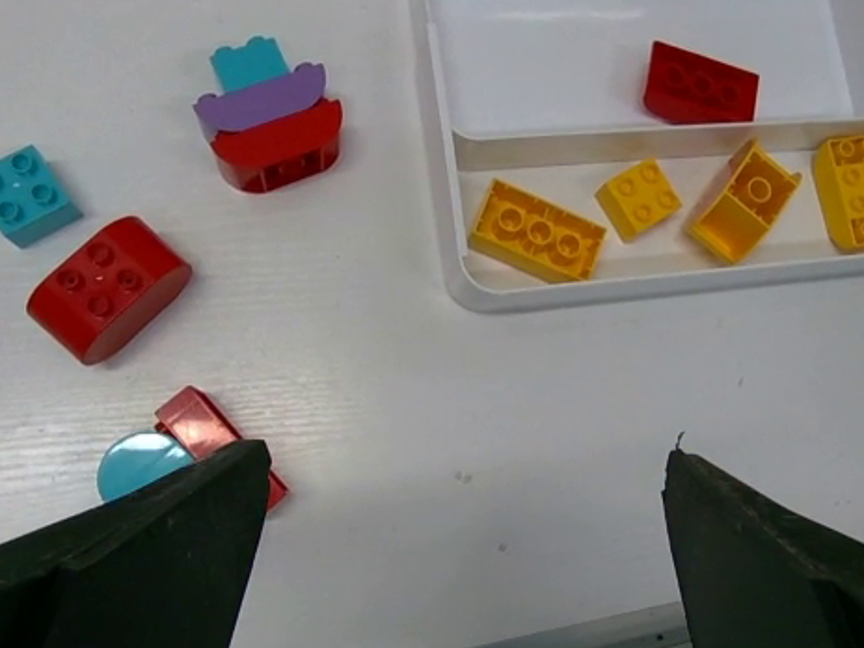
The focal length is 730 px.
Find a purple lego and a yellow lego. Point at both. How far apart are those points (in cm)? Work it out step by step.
Purple lego: at (261, 103), depth ≈ 33.4 cm
Yellow lego: at (526, 233), depth ≈ 36.6 cm
Gap across the image ≈ 13.4 cm
Depth gap = 36.6 - 33.4 = 3.2 cm
Distance = sqrt(gap across the image^2 + depth gap^2) = sqrt(13.4^2 + 3.2^2) = 13.8 cm
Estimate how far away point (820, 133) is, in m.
0.41
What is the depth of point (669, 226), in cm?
40.4
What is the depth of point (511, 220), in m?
0.37
